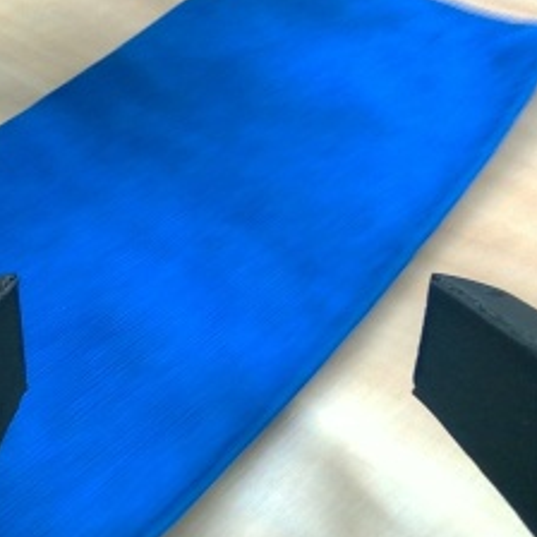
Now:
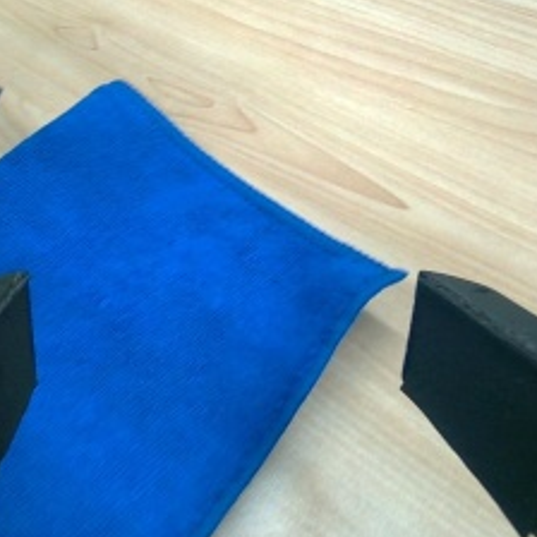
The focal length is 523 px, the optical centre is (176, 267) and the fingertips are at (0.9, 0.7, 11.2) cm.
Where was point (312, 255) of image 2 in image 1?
[483, 35]
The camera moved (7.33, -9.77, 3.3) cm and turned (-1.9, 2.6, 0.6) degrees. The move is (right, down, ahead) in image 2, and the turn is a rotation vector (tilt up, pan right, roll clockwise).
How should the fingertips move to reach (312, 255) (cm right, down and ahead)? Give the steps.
Match in image 1: (483, 35)
Lens distortion: small
Corrected for the turn = (483, 35) rotated by (1.9, -2.6, -0.6) degrees = (454, 17)
Shift in y = 17 - 255 = -238 px
Pixels from centre = 17 - 267 = -250 px
Depth = (focal length * move down - pixels from centre * move ahead) / shift = (523 * (-9.77) - (-250) * 3.3) / (-238) = (-5109.71 - (-825)) / (-238) = -4284.71 / (-238) = 18.0 cm
Right of the camera = (x - centre x) * depth / focal length = (312 - 176) * 18.0 / 523 = 4.7 cm
Down from the camera = (y - centre y) * depth / focal length = (255 - 267) * 18.0 / 523 = -0.4 cm
Offset = (right, down, depth) - fingertips = (4.7, -0.4, 18.0) - (0.9, 0.7, 11.2) = (3.8, -1.1, 6.8) cm
Would the fingertips close on that exact spot? no
